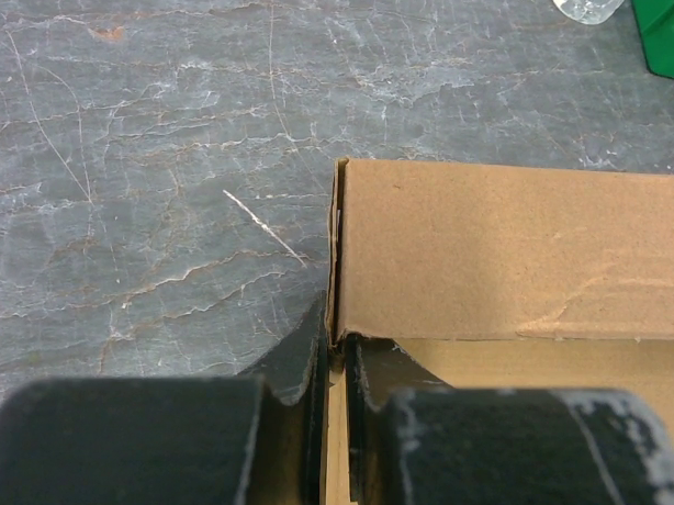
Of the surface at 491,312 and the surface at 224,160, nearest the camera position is the surface at 491,312.
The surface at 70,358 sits twenty-two centimetres from the camera.
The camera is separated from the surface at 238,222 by twenty-six centimetres.
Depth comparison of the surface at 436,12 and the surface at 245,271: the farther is the surface at 436,12.
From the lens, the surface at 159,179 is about twenty-six centimetres away.
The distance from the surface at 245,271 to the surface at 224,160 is seven centimetres.
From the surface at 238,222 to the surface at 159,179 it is five centimetres.
